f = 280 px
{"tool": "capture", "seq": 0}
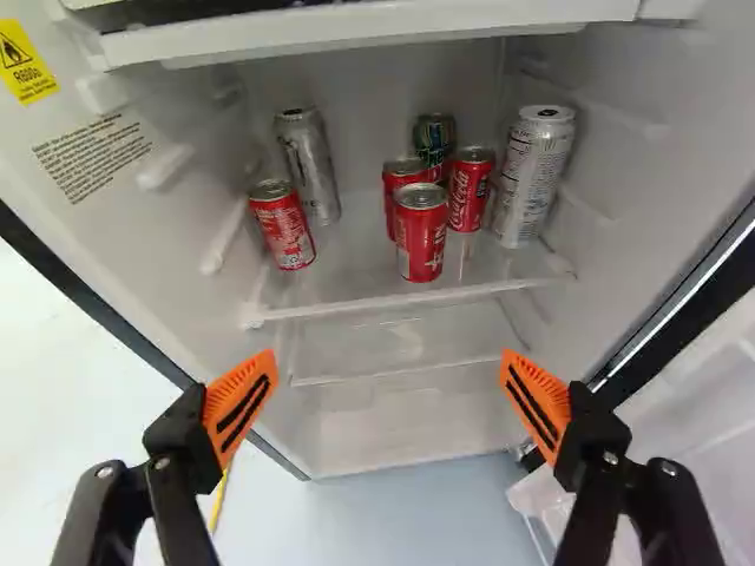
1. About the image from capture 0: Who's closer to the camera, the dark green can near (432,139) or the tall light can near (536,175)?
The tall light can.
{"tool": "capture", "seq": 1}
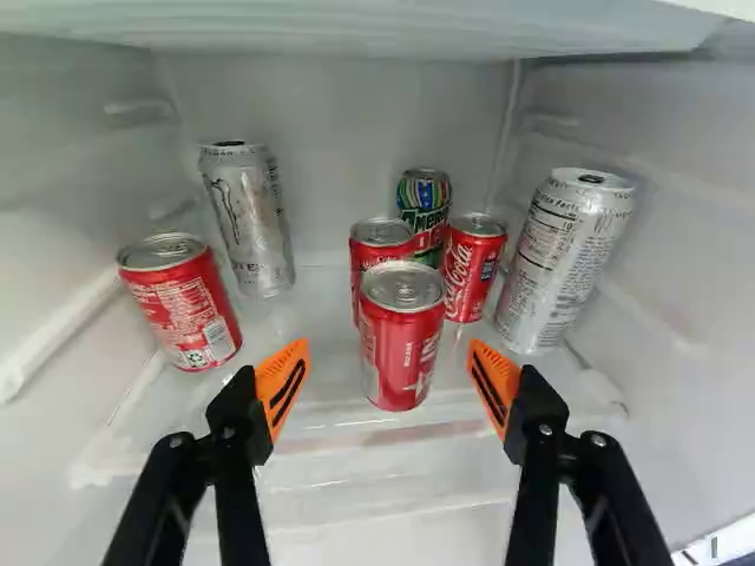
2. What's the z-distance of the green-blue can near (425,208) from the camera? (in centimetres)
~32.3 cm.
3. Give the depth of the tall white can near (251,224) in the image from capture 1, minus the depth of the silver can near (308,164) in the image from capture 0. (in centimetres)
-10.7 cm.
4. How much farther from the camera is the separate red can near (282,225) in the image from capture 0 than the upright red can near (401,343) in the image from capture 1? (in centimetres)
15.6 cm.
